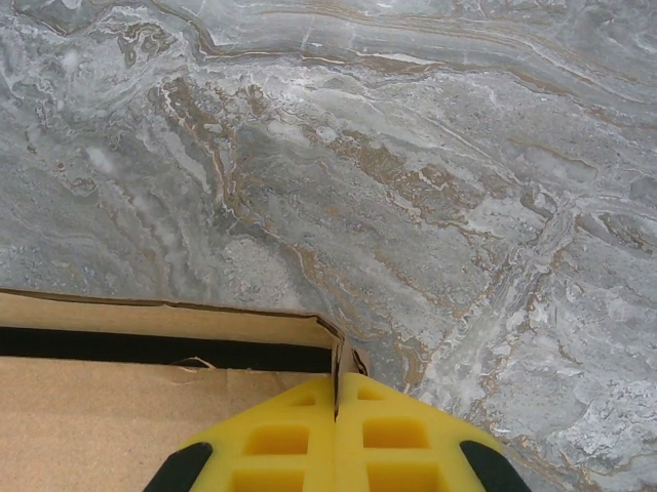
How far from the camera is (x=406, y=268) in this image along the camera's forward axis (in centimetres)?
28.4

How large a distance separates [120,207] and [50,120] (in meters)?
0.113

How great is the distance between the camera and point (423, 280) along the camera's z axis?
0.922ft

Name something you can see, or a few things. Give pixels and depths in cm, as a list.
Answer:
- paper box (144, 410): 25.0 cm

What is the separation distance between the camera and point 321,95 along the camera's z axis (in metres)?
0.329

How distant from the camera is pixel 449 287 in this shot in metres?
0.278

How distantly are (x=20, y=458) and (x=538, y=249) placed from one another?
1.188 feet

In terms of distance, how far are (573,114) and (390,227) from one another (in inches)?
6.68

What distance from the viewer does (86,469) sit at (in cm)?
24.0

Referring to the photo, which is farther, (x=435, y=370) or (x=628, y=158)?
(x=628, y=158)

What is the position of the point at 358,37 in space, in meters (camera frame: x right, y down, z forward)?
(0.025, -0.180, 0.342)

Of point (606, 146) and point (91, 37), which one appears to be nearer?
point (606, 146)

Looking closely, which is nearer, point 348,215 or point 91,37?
point 348,215

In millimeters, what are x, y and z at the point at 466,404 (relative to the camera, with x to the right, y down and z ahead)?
(88, 102, 257)

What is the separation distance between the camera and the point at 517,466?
0.803 ft

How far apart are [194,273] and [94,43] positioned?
0.803 ft

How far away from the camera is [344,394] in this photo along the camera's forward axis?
0.081 m

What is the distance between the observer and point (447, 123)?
31.3 cm
